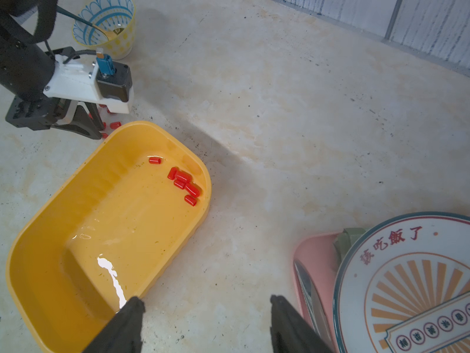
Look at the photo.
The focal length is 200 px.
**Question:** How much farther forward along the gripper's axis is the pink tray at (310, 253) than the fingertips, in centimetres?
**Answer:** Roughly 11.8 cm ahead of the tips.

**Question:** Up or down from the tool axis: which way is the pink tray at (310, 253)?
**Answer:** To aim directly at the pink tray at (310, 253), the end effector must shift, in its own frame, down.

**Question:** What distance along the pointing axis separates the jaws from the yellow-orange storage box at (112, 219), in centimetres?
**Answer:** Still 18.0 cm.

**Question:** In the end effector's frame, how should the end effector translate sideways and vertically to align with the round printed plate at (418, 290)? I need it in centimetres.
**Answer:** Move 21.5 cm to the right and 9.0 cm down.

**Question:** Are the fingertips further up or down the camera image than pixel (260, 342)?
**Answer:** In the camera image, the fingertips appear further up.

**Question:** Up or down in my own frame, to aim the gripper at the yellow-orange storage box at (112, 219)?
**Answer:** Shift down.

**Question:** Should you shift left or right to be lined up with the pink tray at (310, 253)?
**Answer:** The answer is right.

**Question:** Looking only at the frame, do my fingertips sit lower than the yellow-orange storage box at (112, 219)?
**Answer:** Yes.

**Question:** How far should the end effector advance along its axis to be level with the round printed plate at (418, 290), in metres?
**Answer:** It's 0.076 m.

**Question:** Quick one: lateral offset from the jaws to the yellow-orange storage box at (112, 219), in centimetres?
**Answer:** Just about 14.4 cm to the left.

